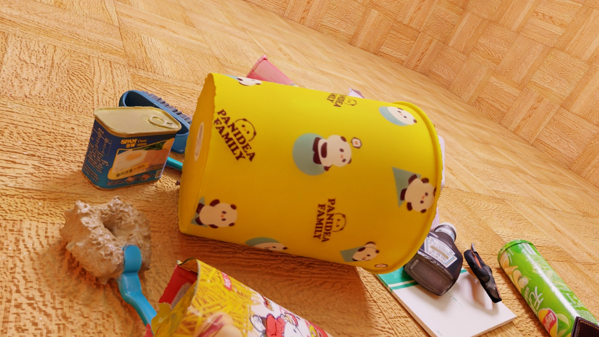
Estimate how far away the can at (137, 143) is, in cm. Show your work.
Edges: (82, 172), (181, 126)
Actual span across the view ≈ 13.3 cm
Span in pixels = √((181 − 82)² + (172 − 126)²) = 109 px
Focal length ≈ 430 px
Depth = focal length × actual span / span in pixels = 430 × 13.3 / 109 = 52.5 cm
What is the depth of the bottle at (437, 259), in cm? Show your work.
Edges: (455, 227), (415, 281)
Actual span across the view ≈ 10.6 cm
Span in pixels = √((455 − 415)² + (281 − 227)²) = 67 px
Depth = focal length × actual span / span in pixels = 430 × 10.6 / 67 = 68.0 cm
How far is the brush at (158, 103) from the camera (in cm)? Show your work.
Edges: (122, 93), (185, 146)
Actual span across the view ≈ 12.3 cm
Span in pixels = √((185 − 122)² + (146 − 93)²) = 82 px
Depth = focal length × actual span / span in pixels = 430 × 12.3 / 82 = 64.5 cm
